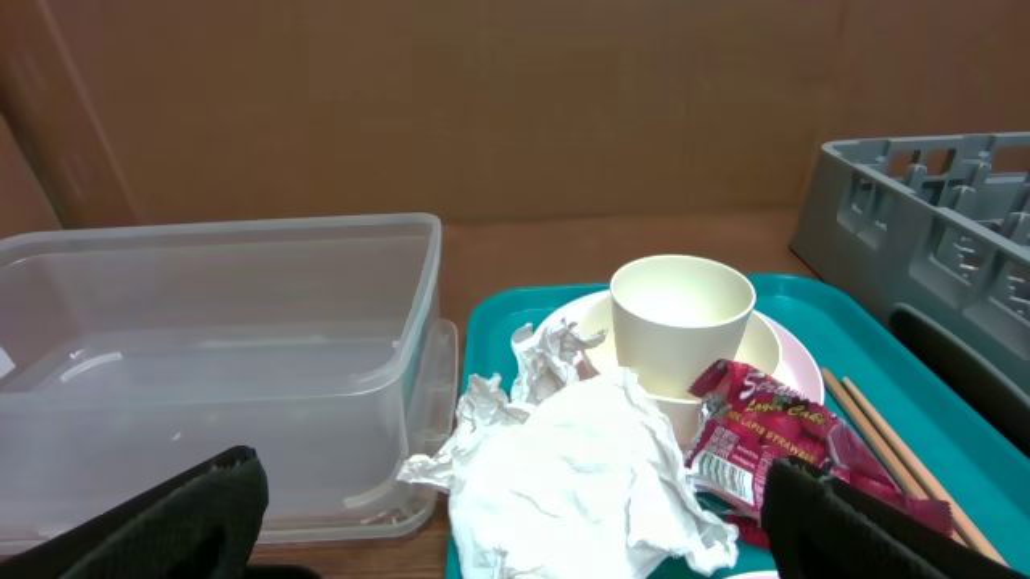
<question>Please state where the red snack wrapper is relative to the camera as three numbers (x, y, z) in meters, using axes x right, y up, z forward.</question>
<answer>[0.123, -0.067, 0.258]</answer>
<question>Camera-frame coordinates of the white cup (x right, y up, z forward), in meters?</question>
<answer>[0.098, -0.004, 0.304]</answer>
